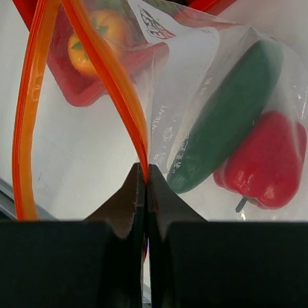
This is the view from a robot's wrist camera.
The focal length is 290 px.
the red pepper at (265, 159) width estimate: 66 millimetres
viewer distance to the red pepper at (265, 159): 266 millimetres
